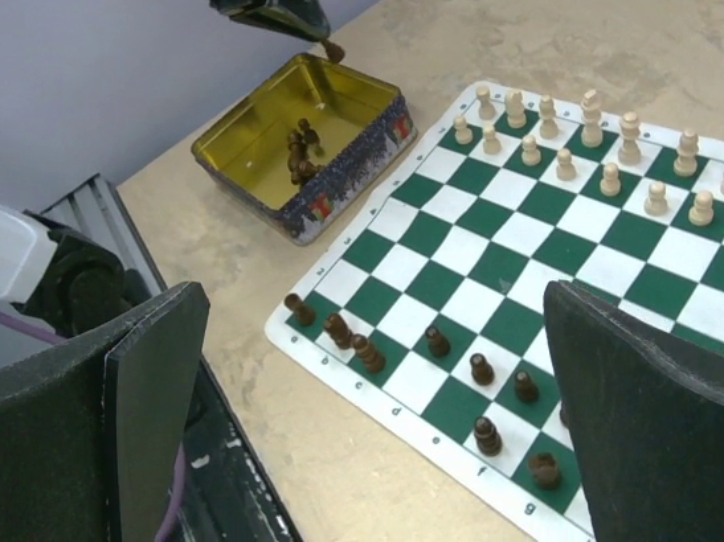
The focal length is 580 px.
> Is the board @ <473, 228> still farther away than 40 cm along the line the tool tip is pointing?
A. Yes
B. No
B. No
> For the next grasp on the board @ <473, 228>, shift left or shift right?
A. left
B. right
B. right
